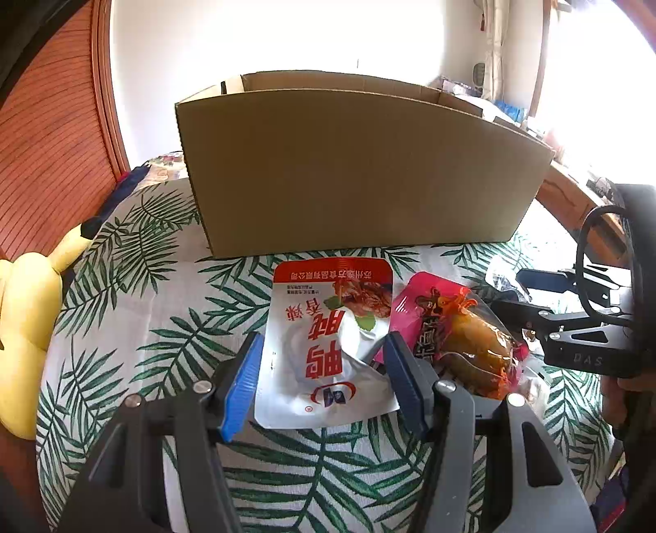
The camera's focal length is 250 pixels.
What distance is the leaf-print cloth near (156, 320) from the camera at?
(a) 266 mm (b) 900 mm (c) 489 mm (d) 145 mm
d

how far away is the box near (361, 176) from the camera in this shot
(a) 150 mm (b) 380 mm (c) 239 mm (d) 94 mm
a

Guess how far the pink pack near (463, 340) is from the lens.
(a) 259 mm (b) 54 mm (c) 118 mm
c

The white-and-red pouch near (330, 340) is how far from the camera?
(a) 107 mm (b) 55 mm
a

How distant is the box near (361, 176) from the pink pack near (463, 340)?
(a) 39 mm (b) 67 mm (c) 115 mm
c

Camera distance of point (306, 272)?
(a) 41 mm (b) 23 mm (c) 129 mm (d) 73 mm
c

